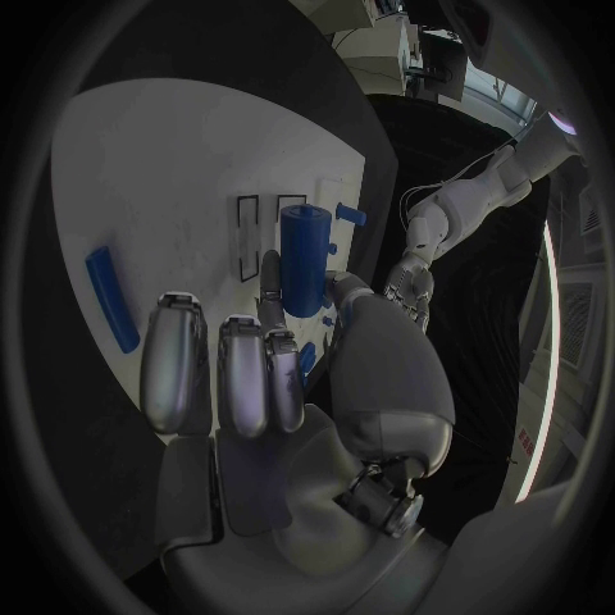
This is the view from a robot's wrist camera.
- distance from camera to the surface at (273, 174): 13.7 centimeters.
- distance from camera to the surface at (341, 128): 19.0 centimeters.
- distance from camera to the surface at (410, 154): 91.4 centimeters.
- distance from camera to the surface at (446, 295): 78.3 centimeters.
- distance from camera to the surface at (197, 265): 11.2 centimeters.
